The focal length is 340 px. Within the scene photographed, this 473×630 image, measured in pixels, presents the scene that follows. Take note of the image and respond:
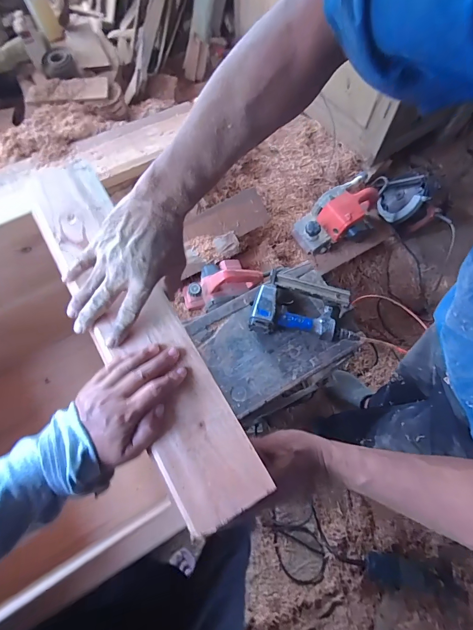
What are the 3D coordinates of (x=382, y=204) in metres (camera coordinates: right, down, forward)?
(0.606, -0.456, 1.400)

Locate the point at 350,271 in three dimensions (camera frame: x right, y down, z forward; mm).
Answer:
(451, -172, 1346)

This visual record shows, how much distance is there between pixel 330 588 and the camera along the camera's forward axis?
105.5 centimetres

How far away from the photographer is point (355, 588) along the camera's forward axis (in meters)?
1.04

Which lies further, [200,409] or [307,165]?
[307,165]

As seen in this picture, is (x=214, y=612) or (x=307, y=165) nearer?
(x=214, y=612)

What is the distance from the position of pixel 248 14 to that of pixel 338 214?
3.464 feet

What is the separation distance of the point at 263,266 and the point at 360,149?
69.6cm

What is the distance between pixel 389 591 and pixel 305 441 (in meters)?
1.04

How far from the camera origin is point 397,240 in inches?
55.20

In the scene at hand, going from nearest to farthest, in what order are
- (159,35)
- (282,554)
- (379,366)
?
(282,554)
(379,366)
(159,35)

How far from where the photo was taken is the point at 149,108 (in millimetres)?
1502

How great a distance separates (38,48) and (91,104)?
54.3 centimetres

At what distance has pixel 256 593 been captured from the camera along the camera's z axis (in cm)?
104.5

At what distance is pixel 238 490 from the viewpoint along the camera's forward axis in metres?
0.33

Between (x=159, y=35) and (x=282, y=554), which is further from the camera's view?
(x=159, y=35)

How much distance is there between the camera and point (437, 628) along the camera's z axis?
39.97 inches

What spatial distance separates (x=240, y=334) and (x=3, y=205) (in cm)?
82.7

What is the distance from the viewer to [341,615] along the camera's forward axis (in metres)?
1.04

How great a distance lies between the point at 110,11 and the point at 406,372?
8.707 feet

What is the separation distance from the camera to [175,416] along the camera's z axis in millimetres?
352

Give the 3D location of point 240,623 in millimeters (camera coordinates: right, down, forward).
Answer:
(5, 400, 439)

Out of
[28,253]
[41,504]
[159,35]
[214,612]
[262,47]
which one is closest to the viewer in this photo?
[262,47]
